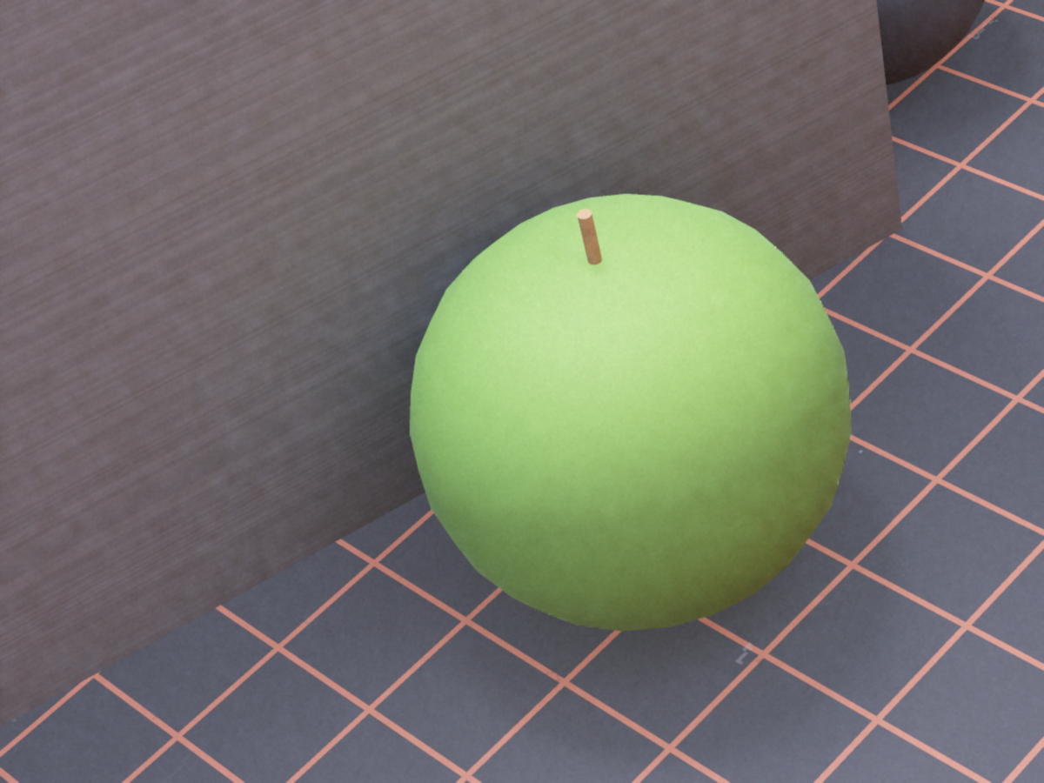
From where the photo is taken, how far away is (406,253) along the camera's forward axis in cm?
44.2

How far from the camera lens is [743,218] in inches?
18.95

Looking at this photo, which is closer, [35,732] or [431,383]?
[431,383]

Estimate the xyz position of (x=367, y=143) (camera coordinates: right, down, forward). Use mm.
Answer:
(-27, -43, 424)

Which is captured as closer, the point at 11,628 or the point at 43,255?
the point at 43,255

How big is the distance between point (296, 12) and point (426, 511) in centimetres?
11.4

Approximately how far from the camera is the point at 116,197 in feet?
1.325

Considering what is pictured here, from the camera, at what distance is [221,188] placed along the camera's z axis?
41.4 cm

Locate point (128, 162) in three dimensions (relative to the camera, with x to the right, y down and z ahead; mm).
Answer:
(-65, -38, 401)

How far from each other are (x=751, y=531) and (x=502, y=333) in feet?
0.173

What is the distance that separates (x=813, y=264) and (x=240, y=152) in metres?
0.139

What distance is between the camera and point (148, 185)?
0.406m

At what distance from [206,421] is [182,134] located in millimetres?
60

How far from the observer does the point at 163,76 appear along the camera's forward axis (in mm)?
396

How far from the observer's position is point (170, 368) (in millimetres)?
429

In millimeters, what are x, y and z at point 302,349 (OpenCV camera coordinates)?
(-40, -8, 442)

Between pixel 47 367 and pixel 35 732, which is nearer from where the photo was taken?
pixel 47 367

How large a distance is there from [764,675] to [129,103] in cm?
14.8

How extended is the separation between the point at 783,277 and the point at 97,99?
4.66 inches

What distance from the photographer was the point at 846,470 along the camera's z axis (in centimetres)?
46.0

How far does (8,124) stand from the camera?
386 millimetres
